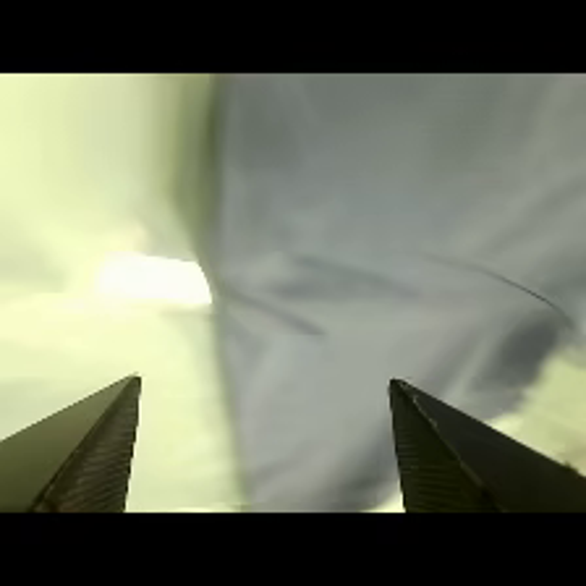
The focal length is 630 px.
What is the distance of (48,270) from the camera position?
171mm

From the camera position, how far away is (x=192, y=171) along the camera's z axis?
172mm

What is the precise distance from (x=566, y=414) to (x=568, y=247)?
21.0 centimetres

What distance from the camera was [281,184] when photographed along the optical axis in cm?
18.9

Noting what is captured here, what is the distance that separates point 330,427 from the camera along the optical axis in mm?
301

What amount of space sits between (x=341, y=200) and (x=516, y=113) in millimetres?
72

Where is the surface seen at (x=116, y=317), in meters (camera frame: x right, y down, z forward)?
(-0.048, 0.004, 0.193)

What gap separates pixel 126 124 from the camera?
0.154 meters

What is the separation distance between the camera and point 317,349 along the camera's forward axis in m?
0.253

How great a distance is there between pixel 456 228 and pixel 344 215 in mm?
60

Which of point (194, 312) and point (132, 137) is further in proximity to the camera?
point (194, 312)

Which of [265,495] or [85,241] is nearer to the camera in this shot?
[85,241]

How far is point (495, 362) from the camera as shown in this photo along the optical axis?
344 mm

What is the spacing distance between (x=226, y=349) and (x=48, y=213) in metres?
0.088

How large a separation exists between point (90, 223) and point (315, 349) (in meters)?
0.114

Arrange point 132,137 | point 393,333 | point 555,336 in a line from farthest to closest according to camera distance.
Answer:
point 555,336, point 393,333, point 132,137

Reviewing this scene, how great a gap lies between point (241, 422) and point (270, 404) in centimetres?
1.4

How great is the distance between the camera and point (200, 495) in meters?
0.286

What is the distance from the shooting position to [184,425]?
245 millimetres

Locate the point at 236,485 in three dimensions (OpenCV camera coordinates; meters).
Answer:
(-0.017, 0.086, 0.296)

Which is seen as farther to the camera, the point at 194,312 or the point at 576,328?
the point at 576,328

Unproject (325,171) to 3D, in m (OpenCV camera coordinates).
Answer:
(0.016, -0.041, 0.194)

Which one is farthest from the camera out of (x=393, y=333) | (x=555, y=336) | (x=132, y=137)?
(x=555, y=336)
